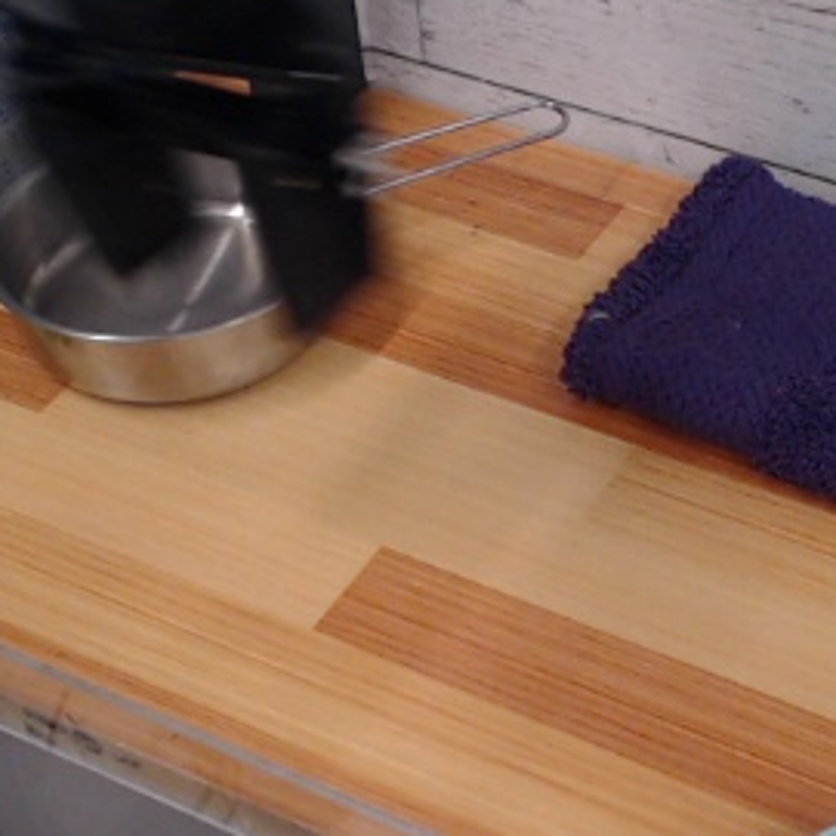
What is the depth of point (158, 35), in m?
0.36
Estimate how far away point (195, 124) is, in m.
0.38
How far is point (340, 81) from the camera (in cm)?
35.3
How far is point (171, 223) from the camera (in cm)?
42.7
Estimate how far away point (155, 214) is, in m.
0.42
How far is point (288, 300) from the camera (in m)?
0.39
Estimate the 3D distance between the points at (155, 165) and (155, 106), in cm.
3.6
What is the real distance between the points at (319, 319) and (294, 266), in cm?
1.5
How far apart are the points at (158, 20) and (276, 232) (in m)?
0.04
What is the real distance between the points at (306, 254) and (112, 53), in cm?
5.3
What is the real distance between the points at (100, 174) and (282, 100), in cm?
6.6
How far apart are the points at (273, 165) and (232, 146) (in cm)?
2.5
